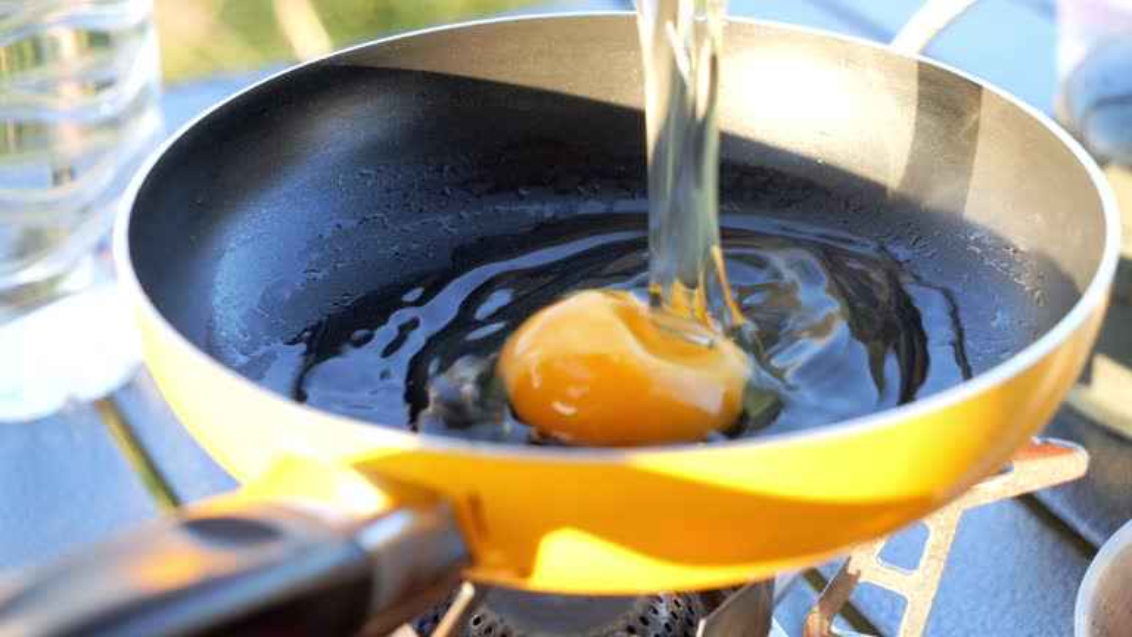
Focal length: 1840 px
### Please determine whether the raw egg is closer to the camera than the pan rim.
No

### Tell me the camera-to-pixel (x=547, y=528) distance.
It's about 11.3 inches away.

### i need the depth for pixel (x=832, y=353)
14.7 inches, roughly.

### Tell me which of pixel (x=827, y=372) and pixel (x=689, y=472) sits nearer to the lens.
Pixel (x=689, y=472) is in front.

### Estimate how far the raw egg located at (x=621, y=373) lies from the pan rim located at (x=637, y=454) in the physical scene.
roughly 2.5 inches

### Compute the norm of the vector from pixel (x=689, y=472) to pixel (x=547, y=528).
It comes to 1.0 inches.

